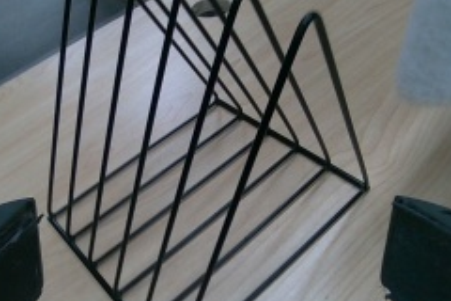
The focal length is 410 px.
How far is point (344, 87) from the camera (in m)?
0.375
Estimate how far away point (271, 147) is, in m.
0.342
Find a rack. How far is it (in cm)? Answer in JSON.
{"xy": [207, 196], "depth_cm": 32.0}
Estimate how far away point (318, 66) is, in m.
0.400
